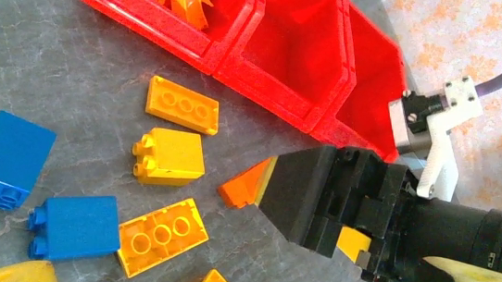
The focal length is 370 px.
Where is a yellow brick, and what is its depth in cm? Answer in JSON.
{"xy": [173, 103], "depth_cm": 29.9}
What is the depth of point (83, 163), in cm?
24.6
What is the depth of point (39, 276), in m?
0.090
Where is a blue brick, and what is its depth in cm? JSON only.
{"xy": [5, 165], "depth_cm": 18.7}
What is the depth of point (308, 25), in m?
0.444
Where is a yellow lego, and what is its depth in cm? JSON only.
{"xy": [163, 234], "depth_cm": 24.2}
